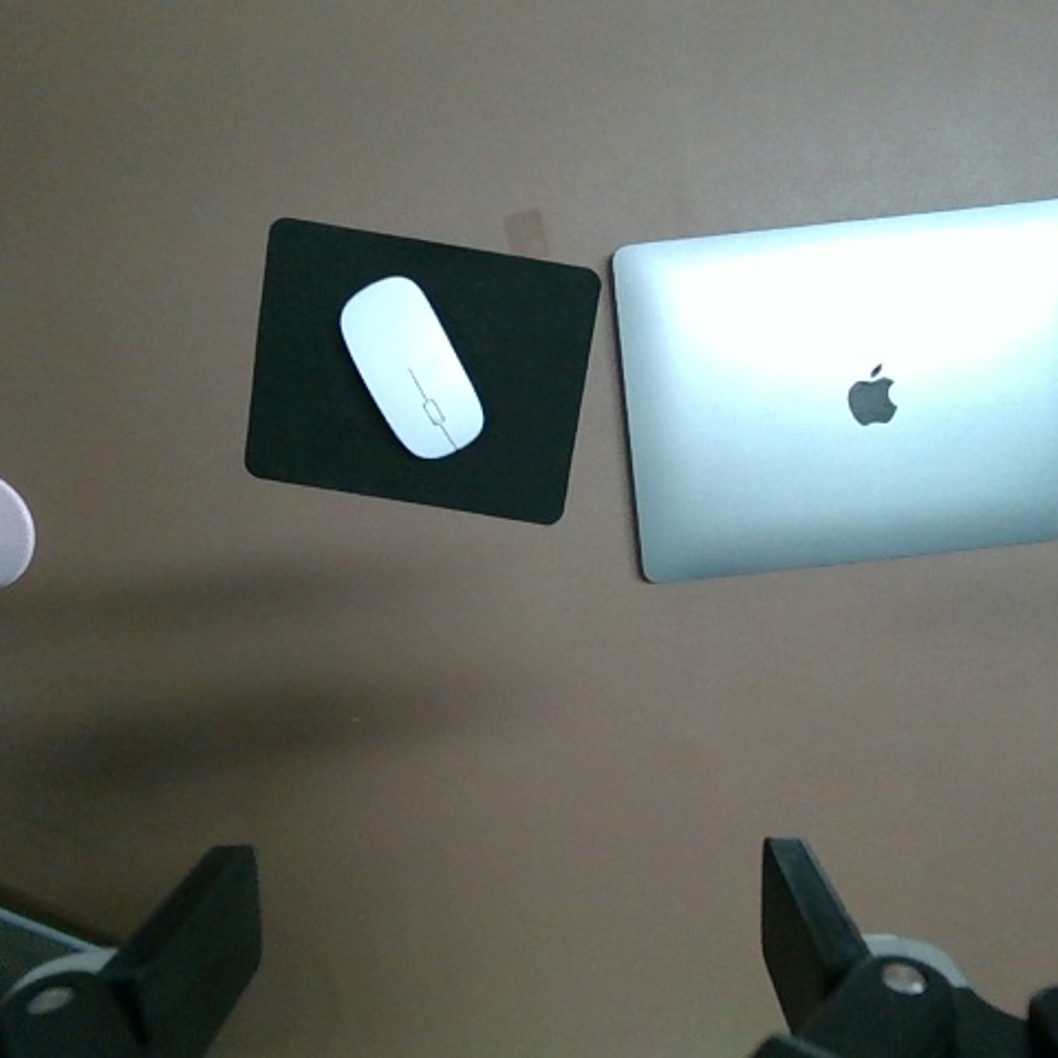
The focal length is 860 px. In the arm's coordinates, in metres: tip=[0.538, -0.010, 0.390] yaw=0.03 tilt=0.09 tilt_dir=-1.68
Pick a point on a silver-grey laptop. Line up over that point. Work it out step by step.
Silver-grey laptop: at (858, 391)
Where the gripper would land: (560, 524)
Gap right in the picture ≈ 0.188 m
Gap up in the picture ≈ 0.081 m
Picture right, in the arm's axes = (cos(yaw), sin(yaw)) = (cos(0.03), sin(0.03)) = (1.000, 0.030)
Picture up, in the arm's axes = (-sin(yaw), cos(yaw)) = (-0.030, 1.000)
Move = gap right × picture right + gap up × picture up = 0.188 × (1.000, 0.030) + 0.081 × (-0.030, 1.000) = (0.186, 0.087) m
New position = tip + move = (0.538, -0.010) + (0.186, 0.087) = (0.724, 0.077) m
Distance to move = √(0.186² + 0.087²) = 0.205 m
Lined up already (within 0.02 m)? 0.205 ≥ 0.02, so no
